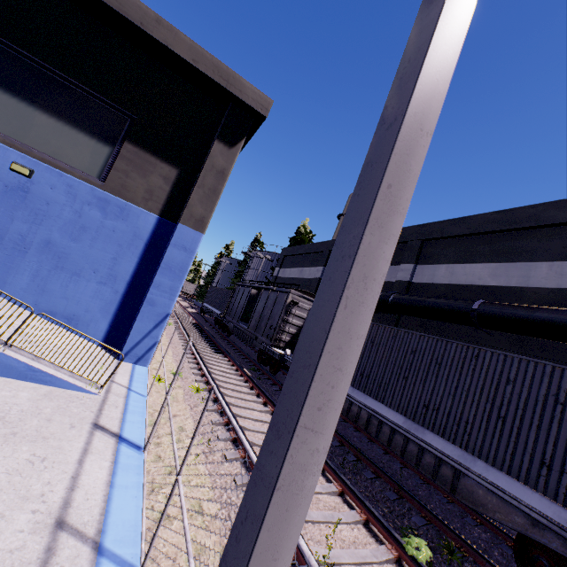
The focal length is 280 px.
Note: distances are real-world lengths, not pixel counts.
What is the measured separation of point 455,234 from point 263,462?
1582 centimetres

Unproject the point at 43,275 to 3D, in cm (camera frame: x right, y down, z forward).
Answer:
(-746, -26, 883)

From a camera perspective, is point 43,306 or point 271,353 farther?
point 271,353

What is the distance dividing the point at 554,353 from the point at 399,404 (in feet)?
19.2

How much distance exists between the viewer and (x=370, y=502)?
6367 mm

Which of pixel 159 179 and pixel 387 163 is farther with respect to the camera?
pixel 159 179

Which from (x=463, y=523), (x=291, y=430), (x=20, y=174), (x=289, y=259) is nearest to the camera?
(x=291, y=430)

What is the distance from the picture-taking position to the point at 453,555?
214 inches

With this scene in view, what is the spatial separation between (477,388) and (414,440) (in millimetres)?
2048

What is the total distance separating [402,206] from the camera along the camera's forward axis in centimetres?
116

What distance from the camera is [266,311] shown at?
17.9 metres

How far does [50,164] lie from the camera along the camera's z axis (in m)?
8.79

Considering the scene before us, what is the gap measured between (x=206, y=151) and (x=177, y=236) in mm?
3580

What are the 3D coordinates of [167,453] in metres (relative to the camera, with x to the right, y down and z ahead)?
(-2.23, 3.27, 5.46)

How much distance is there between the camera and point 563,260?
10109 millimetres

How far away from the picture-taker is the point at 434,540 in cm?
578

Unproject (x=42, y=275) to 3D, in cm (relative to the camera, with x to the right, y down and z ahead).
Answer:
(-750, -26, 880)

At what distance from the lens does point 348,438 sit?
32.6 ft

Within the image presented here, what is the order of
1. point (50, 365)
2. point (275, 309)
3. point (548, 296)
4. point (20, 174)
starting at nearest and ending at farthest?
1. point (50, 365)
2. point (20, 174)
3. point (548, 296)
4. point (275, 309)

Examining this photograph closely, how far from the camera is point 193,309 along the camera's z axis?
138 feet

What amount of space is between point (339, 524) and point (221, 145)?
37.3ft

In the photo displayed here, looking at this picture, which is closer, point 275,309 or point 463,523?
point 463,523

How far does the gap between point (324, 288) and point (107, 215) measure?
10539 millimetres
